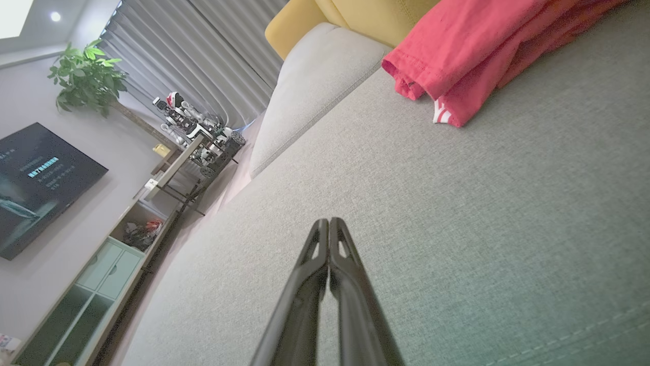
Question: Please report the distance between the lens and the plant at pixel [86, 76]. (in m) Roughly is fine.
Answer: Roughly 2.8 m.

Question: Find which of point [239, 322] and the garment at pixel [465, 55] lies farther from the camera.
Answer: Point [239, 322].

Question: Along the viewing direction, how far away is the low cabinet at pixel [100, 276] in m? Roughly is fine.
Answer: Roughly 1.8 m.

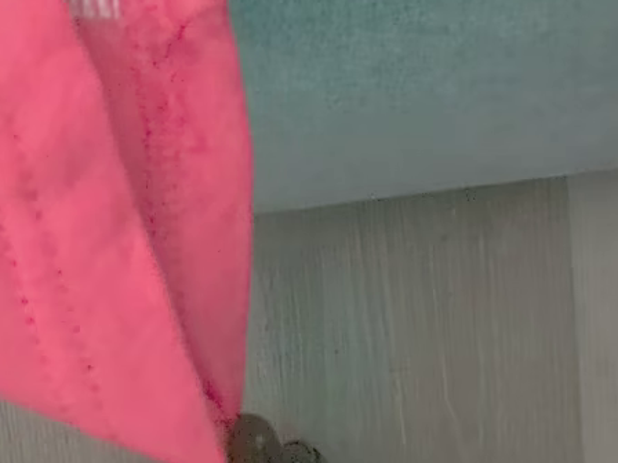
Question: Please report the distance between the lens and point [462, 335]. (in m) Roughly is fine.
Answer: Roughly 0.4 m.

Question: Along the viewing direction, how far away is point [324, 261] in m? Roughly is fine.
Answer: Roughly 0.4 m.

